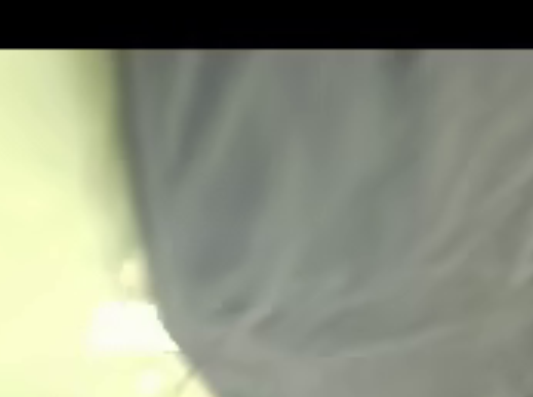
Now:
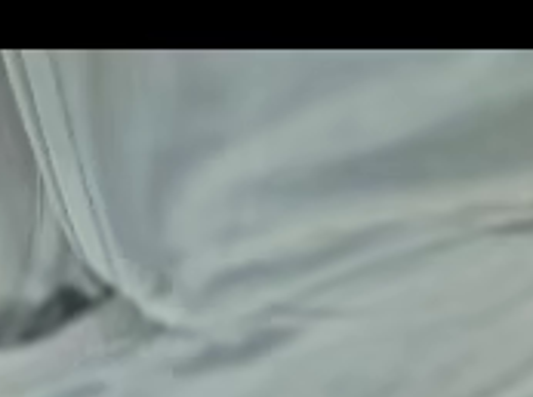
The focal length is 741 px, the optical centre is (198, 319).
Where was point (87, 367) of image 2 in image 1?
out of view
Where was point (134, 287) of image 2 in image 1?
out of view
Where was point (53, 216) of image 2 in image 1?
out of view
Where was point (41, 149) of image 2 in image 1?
out of view
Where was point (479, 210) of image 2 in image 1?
out of view
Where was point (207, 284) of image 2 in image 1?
out of view
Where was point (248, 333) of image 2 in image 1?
out of view
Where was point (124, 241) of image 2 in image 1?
out of view
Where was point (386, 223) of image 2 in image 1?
out of view
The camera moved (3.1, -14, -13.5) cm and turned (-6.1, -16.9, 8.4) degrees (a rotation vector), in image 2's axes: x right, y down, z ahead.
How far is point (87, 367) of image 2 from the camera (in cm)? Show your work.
Same point in image 1: out of view, so can't triangulate
Estimated depth ≈ 26.5 cm
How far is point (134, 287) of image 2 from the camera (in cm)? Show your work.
Same point in image 1: out of view, so can't triangulate
Estimated depth ≈ 25.0 cm
